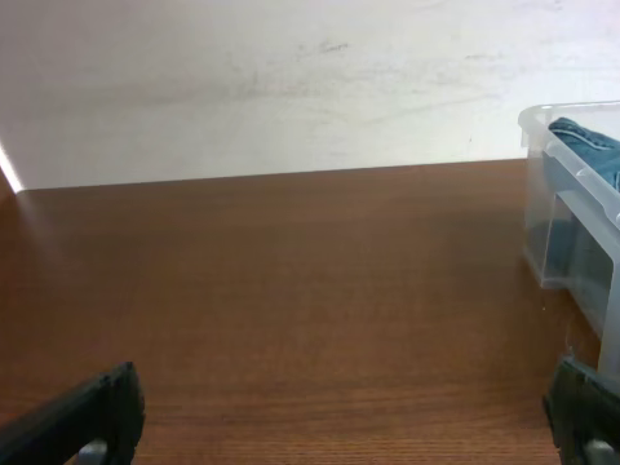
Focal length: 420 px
How far off is pixel (495, 234) from pixel (0, 355)? I need it in cm. Leave out the unit.

48

Please report the distance between the lens and pixel (500, 367). I need it in cm. Leave out the unit.

29

Of pixel (505, 410) and pixel (495, 234), is the latter farther from the camera?

yes

depth from camera for pixel (386, 288)
I need it in cm. Leave out the unit.

38

what depth is pixel (587, 310) at
I need it in cm. Leave out the unit.

31

